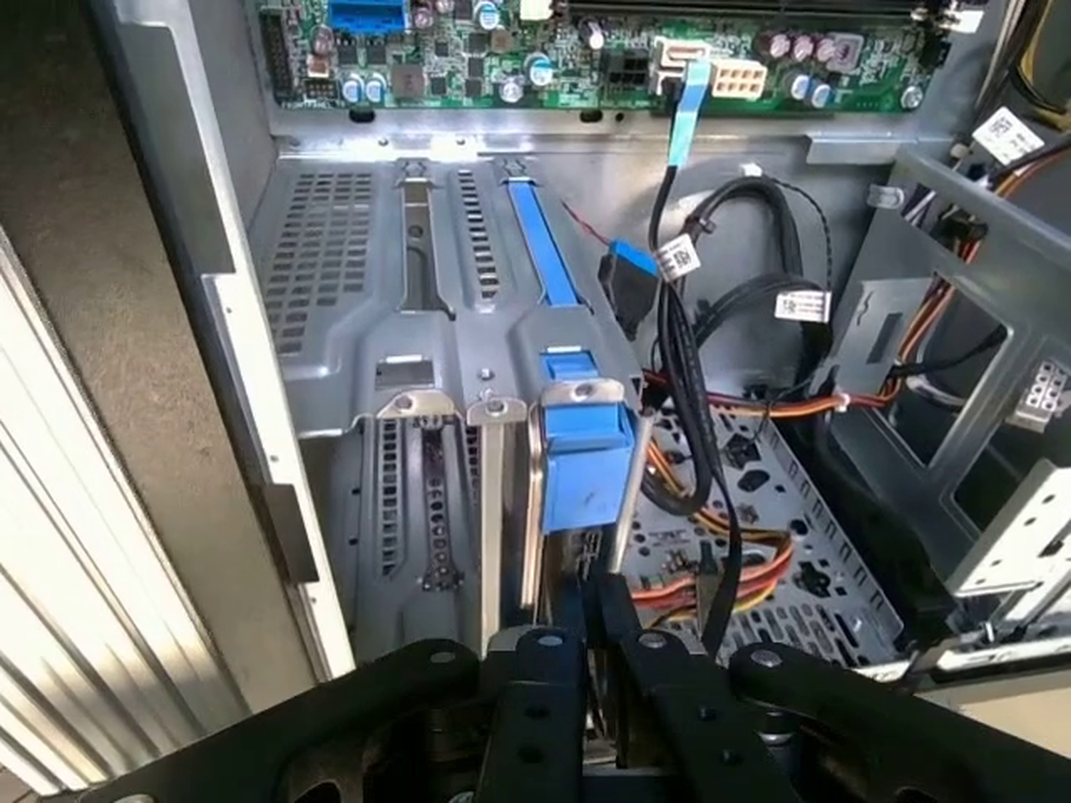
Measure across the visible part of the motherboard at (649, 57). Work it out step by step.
Real size ≈ 24.3 cm
Opposite edges: (263, 54), (942, 60)
Apparent size = √((942 - 263)² + (60 - 54)²) = 679 px
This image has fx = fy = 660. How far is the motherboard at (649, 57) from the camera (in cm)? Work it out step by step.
Distance = focal length × real size / apparent size = 660 × 24.3 / 679 = 23.6 cm
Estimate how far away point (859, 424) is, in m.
0.31
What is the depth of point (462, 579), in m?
0.24
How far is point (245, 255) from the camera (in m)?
0.10
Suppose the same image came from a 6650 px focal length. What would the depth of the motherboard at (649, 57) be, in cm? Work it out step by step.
Distance = focal length × real size / apparent size = 6650 × 24.3 / 679 = 238.0 cm
